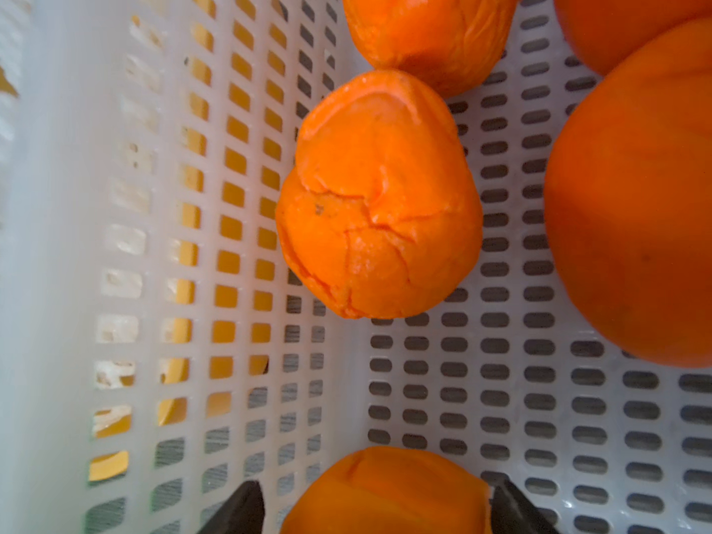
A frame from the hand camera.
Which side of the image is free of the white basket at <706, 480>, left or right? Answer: left
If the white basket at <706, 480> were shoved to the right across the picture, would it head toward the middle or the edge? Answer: the edge
